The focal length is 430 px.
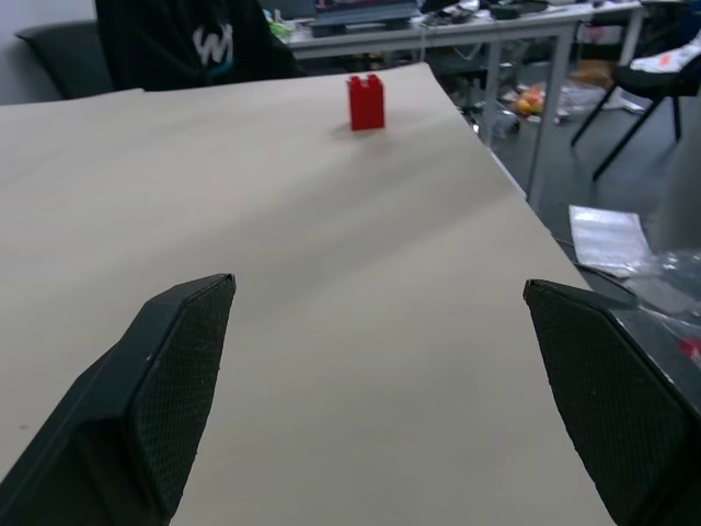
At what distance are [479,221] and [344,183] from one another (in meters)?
0.11

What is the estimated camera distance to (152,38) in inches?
31.54

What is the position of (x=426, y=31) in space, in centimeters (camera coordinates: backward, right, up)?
(-103.6, 18.5, 56.6)

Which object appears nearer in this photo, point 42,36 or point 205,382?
point 205,382

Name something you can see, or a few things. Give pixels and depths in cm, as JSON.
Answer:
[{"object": "distant red cube", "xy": [367, 101], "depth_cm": 42.2}]

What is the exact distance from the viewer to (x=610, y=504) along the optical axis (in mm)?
69

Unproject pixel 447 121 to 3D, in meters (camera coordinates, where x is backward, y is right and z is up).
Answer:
(-0.427, 0.096, 0.143)

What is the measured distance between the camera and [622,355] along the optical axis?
0.07m

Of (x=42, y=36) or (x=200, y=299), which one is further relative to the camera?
(x=42, y=36)

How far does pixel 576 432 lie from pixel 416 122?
0.39m

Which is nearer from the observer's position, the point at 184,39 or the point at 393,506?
the point at 393,506

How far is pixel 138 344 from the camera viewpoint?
2.61 inches

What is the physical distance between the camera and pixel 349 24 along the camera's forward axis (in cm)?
106.4

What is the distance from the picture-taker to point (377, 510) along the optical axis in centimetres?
10.8

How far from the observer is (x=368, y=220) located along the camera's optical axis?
269 mm

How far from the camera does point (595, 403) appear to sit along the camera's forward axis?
7.5cm

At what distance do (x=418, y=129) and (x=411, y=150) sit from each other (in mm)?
53

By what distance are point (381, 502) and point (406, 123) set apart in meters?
0.38
